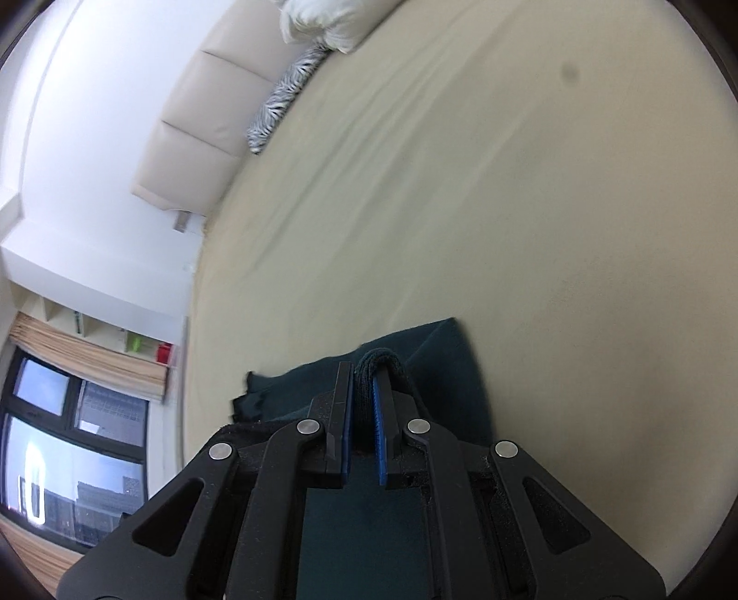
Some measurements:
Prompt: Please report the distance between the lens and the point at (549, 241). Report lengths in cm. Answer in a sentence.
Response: The camera sees the point at (549, 241) at a depth of 13 cm.

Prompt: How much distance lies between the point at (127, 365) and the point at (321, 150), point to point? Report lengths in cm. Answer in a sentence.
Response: In the real scene, the point at (127, 365) and the point at (321, 150) are separated by 267 cm, point to point.

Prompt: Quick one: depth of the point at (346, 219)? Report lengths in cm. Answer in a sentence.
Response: The depth of the point at (346, 219) is 30 cm.

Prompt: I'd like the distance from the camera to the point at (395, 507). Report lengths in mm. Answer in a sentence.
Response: Seen from the camera, the point at (395, 507) lies at a depth of 140 mm.

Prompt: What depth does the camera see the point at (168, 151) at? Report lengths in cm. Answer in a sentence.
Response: The range from the camera to the point at (168, 151) is 116 cm.

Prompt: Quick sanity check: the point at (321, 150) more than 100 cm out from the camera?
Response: No

